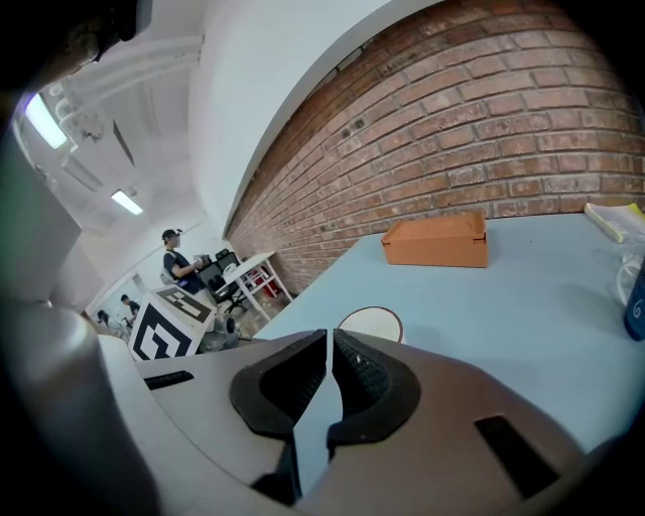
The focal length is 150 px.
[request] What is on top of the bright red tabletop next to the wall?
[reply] The tabletop is actually pale blue, and an orange-brown box is among the things on it.
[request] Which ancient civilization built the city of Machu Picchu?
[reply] The Inca civilization built Machu Picchu in the 15th century.
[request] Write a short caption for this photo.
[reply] Gripper facing a table by a brick wall
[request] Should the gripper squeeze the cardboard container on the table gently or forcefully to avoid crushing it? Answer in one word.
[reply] Gently
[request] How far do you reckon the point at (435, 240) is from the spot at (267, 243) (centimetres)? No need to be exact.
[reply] roughly 166 centimeters
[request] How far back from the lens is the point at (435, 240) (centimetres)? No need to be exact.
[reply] roughly 28 centimeters
